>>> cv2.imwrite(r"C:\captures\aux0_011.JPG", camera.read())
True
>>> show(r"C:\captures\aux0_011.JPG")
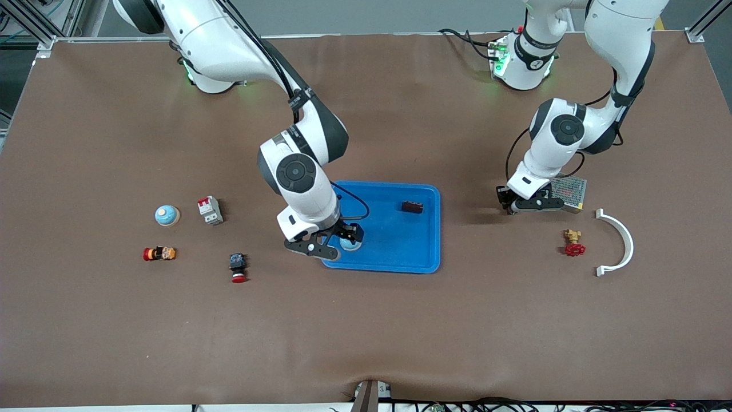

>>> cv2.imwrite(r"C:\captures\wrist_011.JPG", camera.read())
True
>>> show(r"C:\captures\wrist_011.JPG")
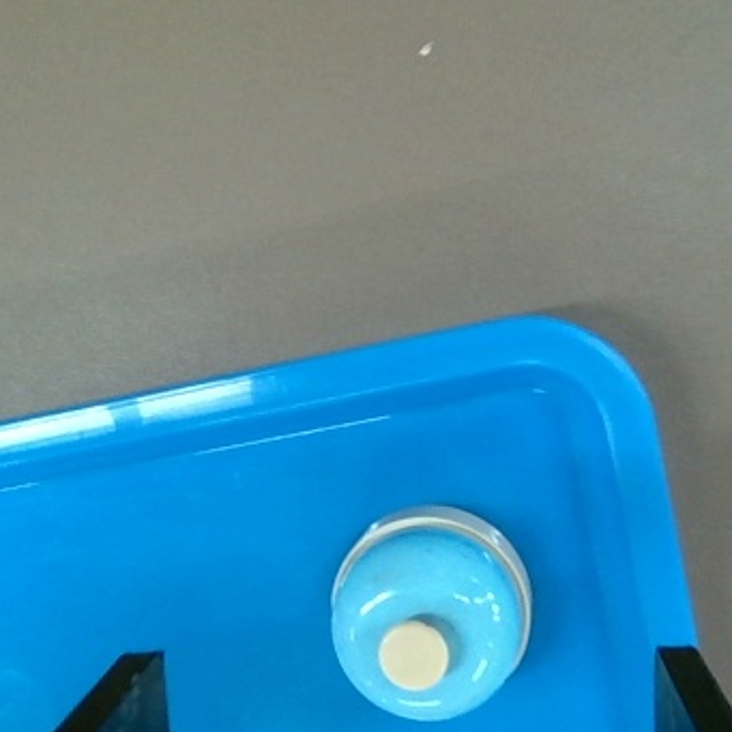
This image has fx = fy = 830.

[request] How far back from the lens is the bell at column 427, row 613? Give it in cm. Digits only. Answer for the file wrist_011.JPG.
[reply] 23.8
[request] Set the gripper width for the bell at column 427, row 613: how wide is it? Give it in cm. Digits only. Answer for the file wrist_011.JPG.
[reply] 6.1
